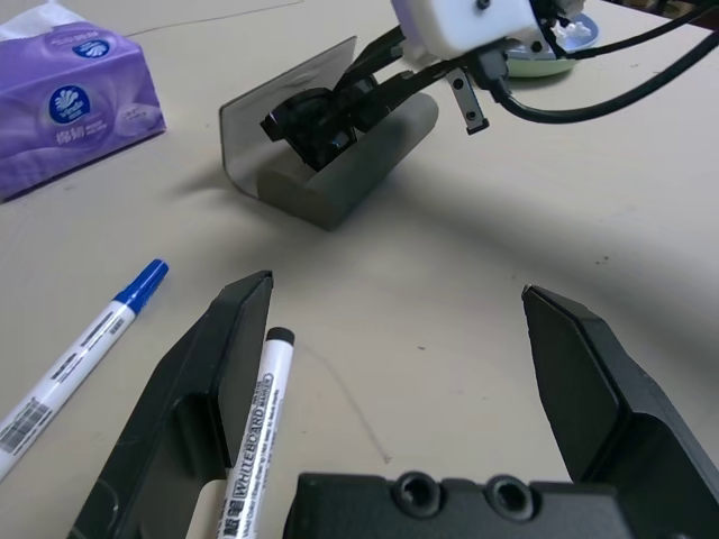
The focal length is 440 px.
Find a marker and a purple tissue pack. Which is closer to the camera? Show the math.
Marker: pixel (30, 416), depth: about 17.1 cm
Purple tissue pack: pixel (79, 100), depth: about 27.2 cm
Depths: 17.1 < 27.2
Closer to the camera: marker
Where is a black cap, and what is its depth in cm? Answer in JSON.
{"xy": [278, 334], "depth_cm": 20.3}
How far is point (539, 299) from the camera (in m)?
0.114
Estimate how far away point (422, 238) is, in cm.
27.3
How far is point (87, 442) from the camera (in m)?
0.177
